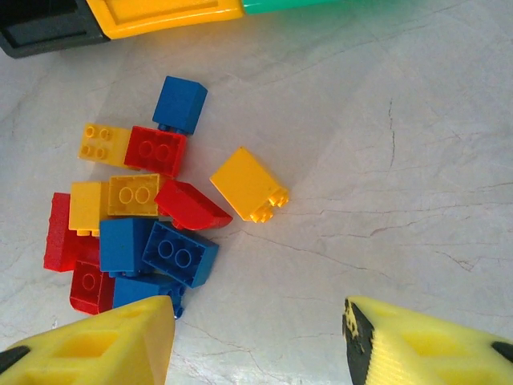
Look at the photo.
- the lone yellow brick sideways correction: 0.6 cm left
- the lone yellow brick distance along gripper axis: 11.7 cm
